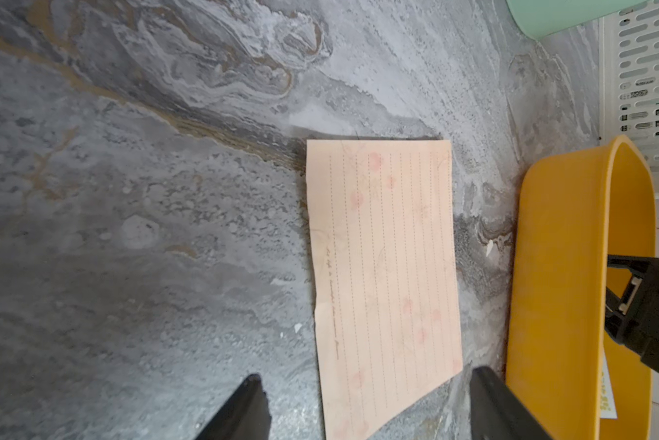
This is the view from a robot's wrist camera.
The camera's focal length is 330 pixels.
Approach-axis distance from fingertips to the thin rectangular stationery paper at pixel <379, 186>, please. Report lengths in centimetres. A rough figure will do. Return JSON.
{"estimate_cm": 9}

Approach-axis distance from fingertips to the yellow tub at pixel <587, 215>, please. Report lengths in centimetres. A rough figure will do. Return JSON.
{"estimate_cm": 13}

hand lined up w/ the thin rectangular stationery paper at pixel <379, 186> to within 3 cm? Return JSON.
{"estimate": true}

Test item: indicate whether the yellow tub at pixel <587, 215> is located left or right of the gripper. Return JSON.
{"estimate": "right"}

